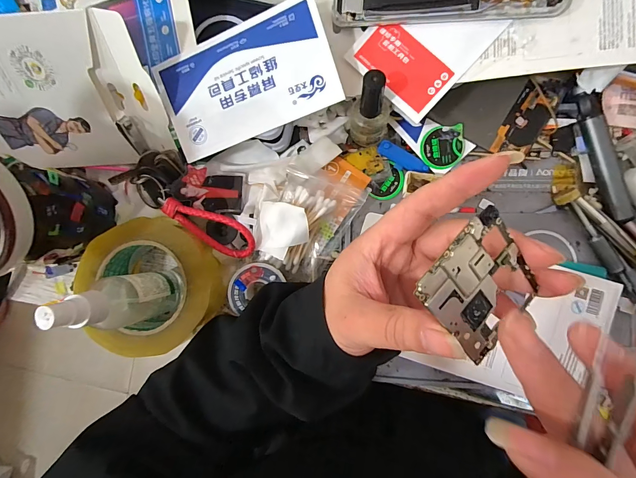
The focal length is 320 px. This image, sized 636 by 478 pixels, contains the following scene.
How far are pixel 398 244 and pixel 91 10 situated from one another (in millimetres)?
271

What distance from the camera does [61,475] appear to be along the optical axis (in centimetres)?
25.0

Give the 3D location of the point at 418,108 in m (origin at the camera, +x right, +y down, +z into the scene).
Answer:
(0.080, -0.103, 0.255)

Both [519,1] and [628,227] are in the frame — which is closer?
[519,1]

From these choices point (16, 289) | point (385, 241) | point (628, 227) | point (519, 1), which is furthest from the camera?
point (16, 289)

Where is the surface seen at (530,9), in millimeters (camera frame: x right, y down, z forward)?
(152, -164, 231)

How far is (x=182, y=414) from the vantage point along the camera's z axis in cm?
26.7

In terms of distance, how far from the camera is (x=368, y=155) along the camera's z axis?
0.304m

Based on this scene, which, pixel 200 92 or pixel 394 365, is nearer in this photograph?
pixel 200 92

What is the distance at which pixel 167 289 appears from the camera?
28.0 centimetres

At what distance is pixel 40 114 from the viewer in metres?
0.280

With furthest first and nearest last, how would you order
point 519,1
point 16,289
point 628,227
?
point 16,289, point 628,227, point 519,1

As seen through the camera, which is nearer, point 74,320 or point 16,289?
point 74,320

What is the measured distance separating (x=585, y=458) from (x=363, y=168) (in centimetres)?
24.6

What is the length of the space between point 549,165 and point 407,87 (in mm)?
157

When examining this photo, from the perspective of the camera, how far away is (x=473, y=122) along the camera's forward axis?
0.287 metres

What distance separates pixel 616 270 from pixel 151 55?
44.1cm

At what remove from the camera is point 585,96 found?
0.274 m

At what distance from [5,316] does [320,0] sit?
1.471 metres

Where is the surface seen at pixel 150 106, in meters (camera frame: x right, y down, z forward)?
(-0.142, -0.112, 0.273)

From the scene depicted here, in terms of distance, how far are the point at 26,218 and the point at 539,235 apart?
0.412 meters

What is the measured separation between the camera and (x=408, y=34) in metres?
0.252

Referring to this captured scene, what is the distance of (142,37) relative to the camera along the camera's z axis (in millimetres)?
267
